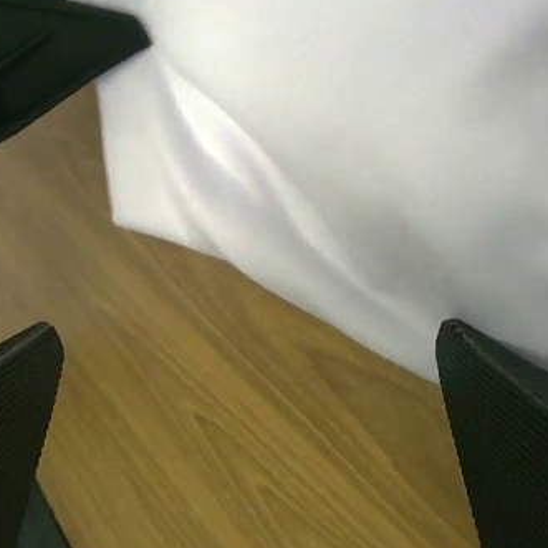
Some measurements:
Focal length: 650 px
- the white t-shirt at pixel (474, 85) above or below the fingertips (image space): above
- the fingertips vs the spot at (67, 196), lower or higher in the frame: lower
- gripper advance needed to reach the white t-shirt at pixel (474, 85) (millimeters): 33
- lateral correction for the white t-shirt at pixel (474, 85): right
